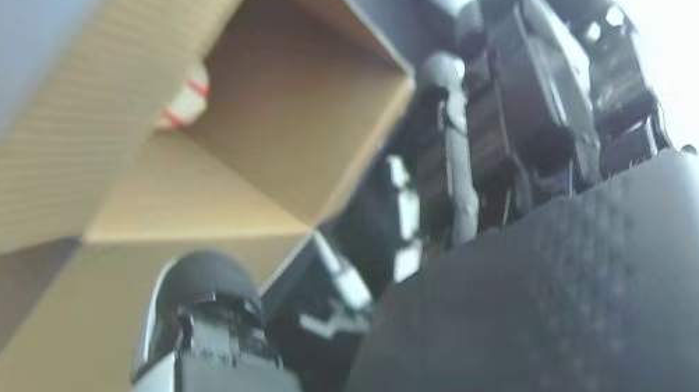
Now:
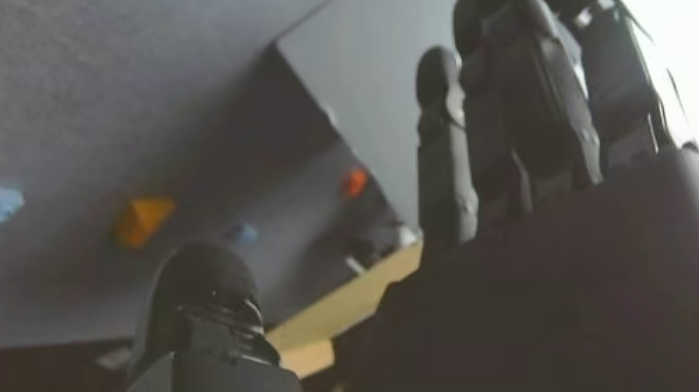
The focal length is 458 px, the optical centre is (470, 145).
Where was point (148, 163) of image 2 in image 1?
out of view
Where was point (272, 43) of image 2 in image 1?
out of view
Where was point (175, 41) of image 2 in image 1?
out of view
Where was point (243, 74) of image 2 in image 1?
out of view
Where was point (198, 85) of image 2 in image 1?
out of view
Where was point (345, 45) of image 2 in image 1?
out of view
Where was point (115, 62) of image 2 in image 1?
out of view
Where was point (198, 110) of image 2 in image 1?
out of view
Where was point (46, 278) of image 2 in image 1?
out of view
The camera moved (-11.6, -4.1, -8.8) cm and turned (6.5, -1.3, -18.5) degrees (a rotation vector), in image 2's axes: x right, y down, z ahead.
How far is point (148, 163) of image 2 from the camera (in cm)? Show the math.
In image 1: out of view, so can't triangulate
Depth by eye ≈ 32.8 cm
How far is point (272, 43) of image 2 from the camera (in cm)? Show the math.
In image 1: out of view, so can't triangulate
Depth by eye ≈ 31.7 cm
